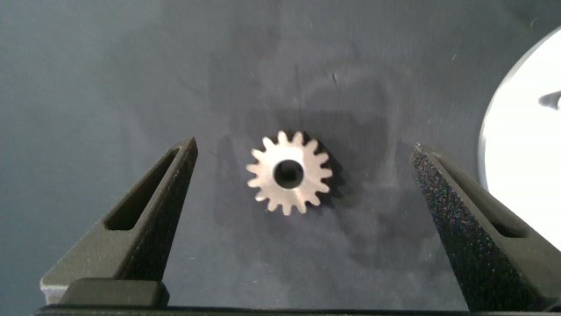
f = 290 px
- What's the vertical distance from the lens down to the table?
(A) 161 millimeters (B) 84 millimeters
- (A) 161 millimeters
